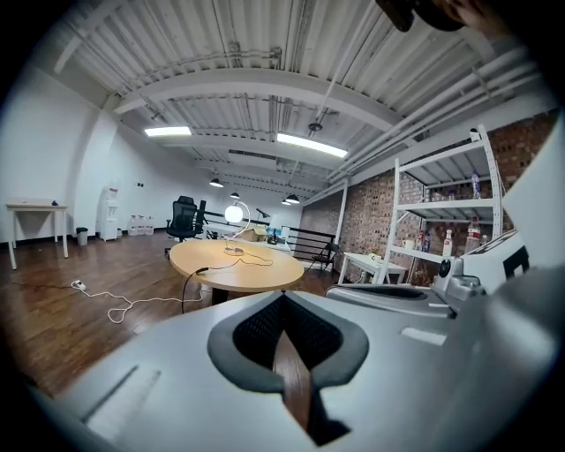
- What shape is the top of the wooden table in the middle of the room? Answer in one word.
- Round
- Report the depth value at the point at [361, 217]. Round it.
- 9 feet
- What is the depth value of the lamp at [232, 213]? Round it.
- 3 feet
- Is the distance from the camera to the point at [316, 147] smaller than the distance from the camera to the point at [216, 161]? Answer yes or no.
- yes
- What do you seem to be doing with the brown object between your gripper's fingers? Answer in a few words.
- Gripping or holding it
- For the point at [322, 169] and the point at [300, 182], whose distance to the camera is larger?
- the point at [300, 182]
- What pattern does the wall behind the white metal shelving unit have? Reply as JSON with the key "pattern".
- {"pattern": "brick"}
